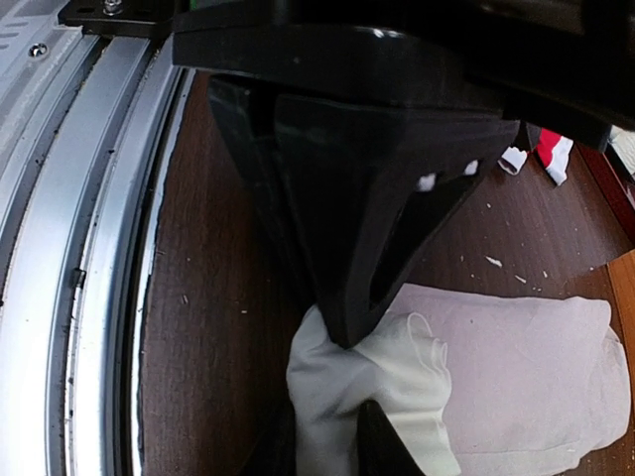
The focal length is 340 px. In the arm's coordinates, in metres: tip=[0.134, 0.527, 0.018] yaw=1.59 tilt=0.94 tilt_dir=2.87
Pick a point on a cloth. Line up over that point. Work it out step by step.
Cloth: at (395, 367)
Spot straight below the gripper: (327, 416)
Gap right in the image: about 0.021 m
Gap up in the image: about 0.015 m
Image right, in the arm's axes = (cos(yaw), sin(yaw)) = (cos(1.59), sin(1.59)) = (-0.019, 1.000)
Image up, in the arm's axes = (-sin(yaw), cos(yaw)) = (-1.000, -0.019)
Move = gap right * image right + gap up * image up = 0.021 * (-0.019, 1.000) + 0.015 * (-1.000, -0.019) = (-0.015, 0.021) m
Target = tip + move = (0.134, 0.527) + (-0.015, 0.021) = (0.119, 0.548) m
Length of the move = sqrt((-0.015)^2 + 0.021^2) = 0.026 m
Already lined up (within 0.02 m)? 0.026 >= 0.02, so no
